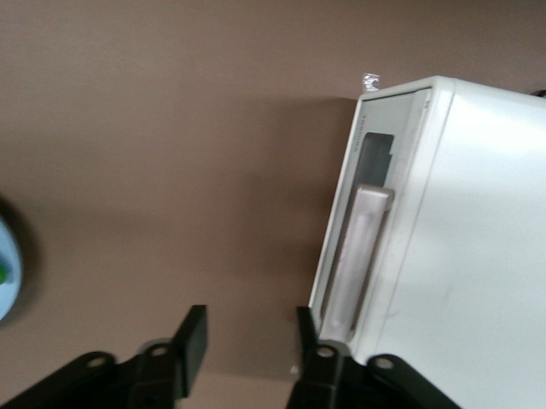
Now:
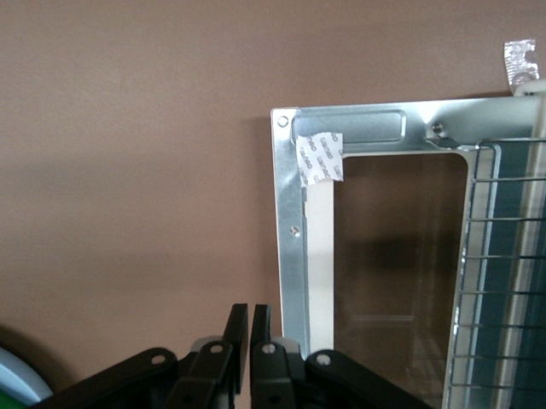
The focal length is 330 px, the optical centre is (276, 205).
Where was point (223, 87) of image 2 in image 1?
[196, 54]
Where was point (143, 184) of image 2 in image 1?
[127, 104]
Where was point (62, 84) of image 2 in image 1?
[86, 22]
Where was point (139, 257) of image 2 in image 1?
[111, 155]
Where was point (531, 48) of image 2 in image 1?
[376, 80]
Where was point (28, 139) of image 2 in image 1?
[50, 52]
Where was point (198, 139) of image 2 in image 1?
[172, 83]
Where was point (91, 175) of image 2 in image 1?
[91, 89]
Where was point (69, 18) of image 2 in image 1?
out of view
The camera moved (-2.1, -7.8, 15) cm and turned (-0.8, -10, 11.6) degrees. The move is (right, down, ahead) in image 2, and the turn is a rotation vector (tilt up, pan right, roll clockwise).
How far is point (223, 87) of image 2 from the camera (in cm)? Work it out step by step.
Same point in image 1: (196, 54)
Lens distortion: small
Corrected for the turn = (196, 54) rotated by (0.8, 10, -11.6) degrees = (226, 67)
Disparity in y = 67 - 87 = -20 px
Pixels from centre = 67 - 205 = -138 px
Depth = (focal length × move down - pixels from centre × move ahead) / disparity = (330 × (-7.8) - (-138) × 15) / (-20) = (-2574 - (-2070)) / (-20) = -504 / (-20) = 25.2 cm
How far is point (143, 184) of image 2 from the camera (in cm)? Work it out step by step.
Same point in image 1: (127, 104)
Lens distortion: small
Corrected for the turn = (127, 104) rotated by (0.8, 10, -11.6) degrees = (175, 130)
Disparity in y = 130 - 184 = -54 px
Pixels from centre = 130 - 205 = -75 px
Depth = (focal length × move down - pixels from centre × move ahead) / disparity = (330 × (-7.8) - (-75) × 15) / (-54) = (-2574 - (-1125)) / (-54) = -1449 / (-54) = 26.8 cm
